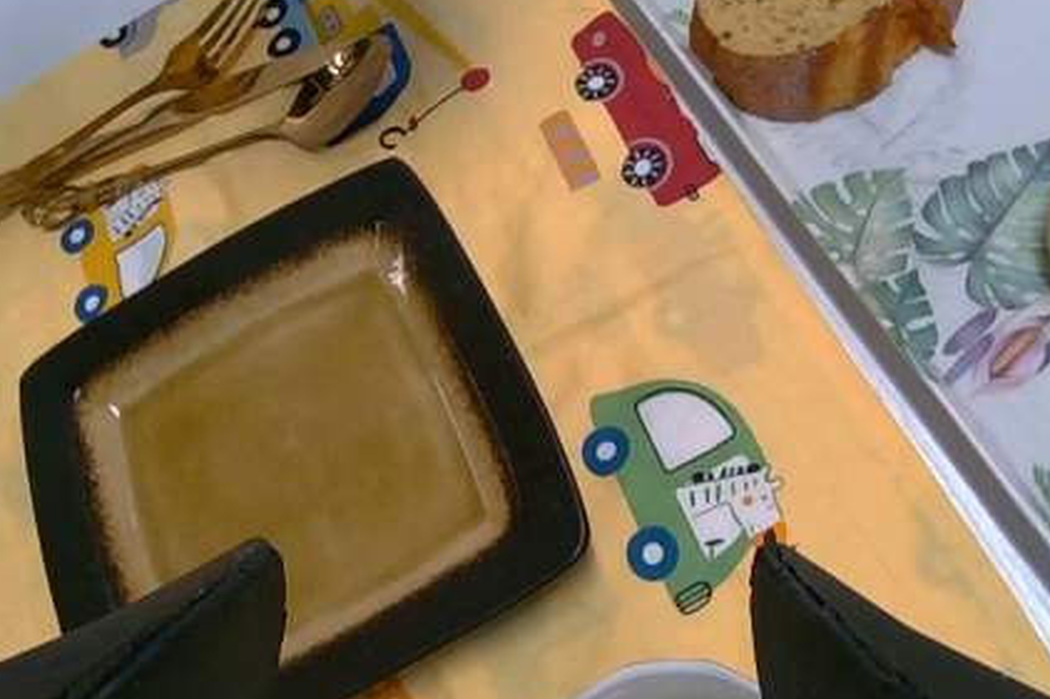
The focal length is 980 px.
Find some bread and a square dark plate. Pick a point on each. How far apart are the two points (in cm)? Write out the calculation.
Bread: at (814, 8), depth ≈ 37.0 cm
Square dark plate: at (304, 374), depth ≈ 39.5 cm
Difference across the image ≈ 24.3 cm
Depth difference = 39.5 − 37.0 = 2.5 cm
Total distance = √(difference across the image² + depth difference²) = √(24.3² + 2.5²) = 24.4 cm
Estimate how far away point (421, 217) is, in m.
0.387
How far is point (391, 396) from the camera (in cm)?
38.1
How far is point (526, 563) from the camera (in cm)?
32.9
